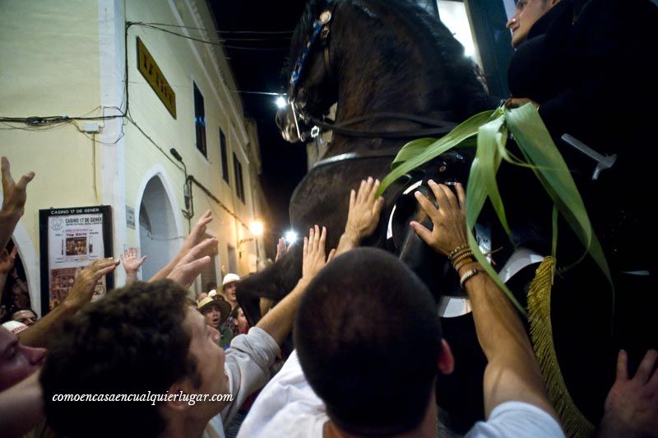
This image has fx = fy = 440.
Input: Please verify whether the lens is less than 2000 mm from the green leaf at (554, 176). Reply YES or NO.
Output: YES
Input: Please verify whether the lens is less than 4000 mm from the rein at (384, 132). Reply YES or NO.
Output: YES
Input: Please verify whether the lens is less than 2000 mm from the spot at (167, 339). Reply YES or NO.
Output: YES
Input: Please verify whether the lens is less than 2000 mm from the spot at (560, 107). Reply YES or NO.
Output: YES
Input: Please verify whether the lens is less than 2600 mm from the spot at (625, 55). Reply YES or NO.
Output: YES
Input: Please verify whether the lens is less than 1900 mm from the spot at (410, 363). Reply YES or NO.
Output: YES
